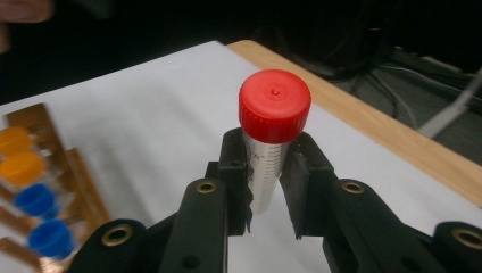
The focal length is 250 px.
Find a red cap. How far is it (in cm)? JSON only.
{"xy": [275, 98], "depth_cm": 5.9}
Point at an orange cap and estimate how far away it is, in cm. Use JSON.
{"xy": [22, 167], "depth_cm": 14.8}
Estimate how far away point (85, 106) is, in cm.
39.0
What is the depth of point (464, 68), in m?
1.68
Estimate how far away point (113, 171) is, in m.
0.30
